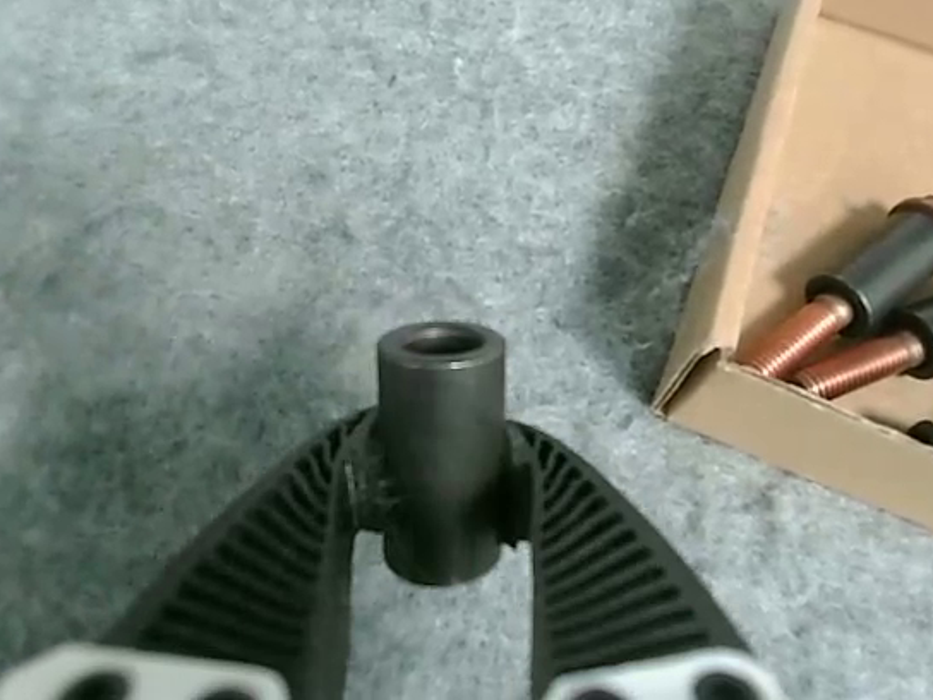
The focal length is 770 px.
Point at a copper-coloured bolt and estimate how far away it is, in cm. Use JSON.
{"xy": [923, 237], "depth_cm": 18.2}
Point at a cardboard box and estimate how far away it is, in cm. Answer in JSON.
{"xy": [882, 103], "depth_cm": 22.1}
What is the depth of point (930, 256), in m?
0.181
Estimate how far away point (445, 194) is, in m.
0.195
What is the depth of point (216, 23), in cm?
21.5
